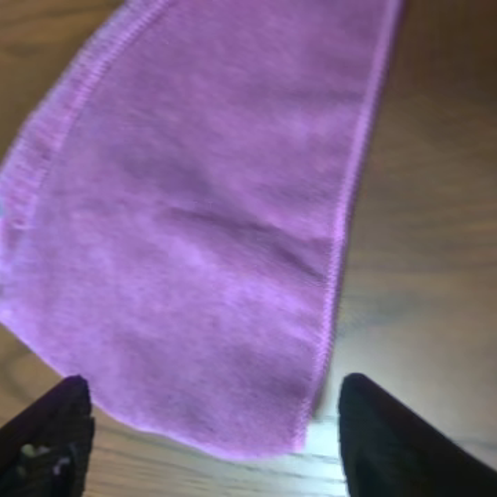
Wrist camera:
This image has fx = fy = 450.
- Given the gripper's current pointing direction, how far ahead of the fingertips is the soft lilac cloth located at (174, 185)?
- I'd say 17.5 centimetres.
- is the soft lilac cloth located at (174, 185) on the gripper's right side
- no
